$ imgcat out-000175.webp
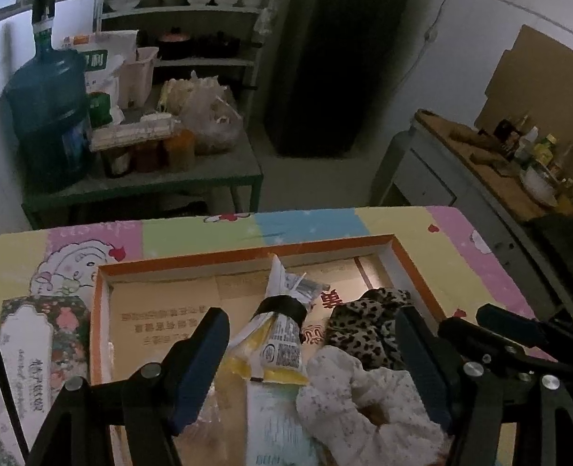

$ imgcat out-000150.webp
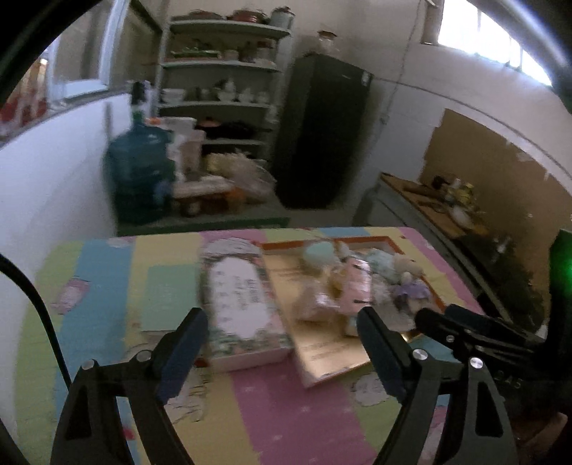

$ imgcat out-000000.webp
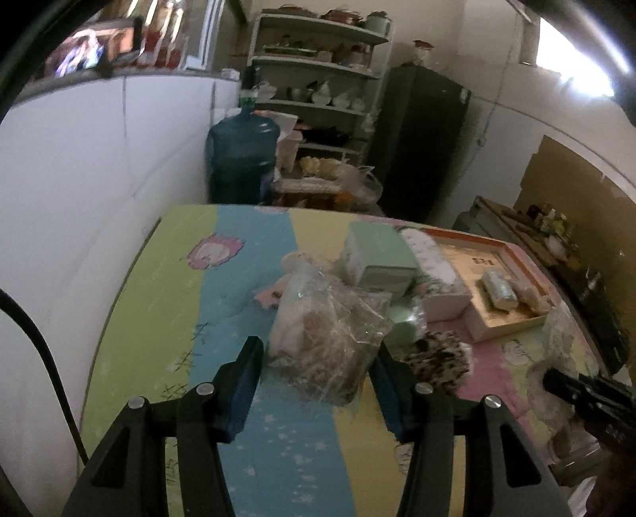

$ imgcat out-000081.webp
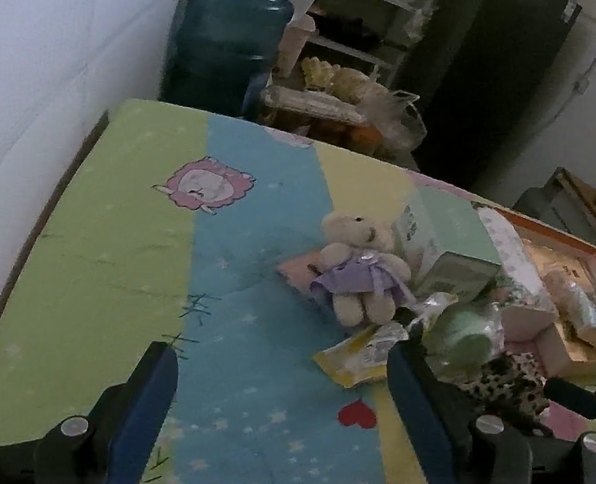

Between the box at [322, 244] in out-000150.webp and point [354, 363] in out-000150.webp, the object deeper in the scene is the box at [322, 244] in out-000150.webp.
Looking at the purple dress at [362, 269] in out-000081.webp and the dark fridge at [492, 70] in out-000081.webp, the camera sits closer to the purple dress.
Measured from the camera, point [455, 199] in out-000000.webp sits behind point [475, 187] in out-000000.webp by 25 cm.
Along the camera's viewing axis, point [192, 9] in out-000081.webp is 74 cm out.
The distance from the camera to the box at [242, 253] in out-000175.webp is 25 cm.
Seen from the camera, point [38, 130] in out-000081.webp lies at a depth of 23 cm.
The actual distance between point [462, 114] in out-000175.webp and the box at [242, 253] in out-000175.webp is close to 155 cm.
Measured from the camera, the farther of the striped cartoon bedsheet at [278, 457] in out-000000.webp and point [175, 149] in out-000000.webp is point [175, 149] in out-000000.webp.
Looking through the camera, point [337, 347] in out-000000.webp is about 10 cm away.
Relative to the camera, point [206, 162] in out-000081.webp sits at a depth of 36 cm.
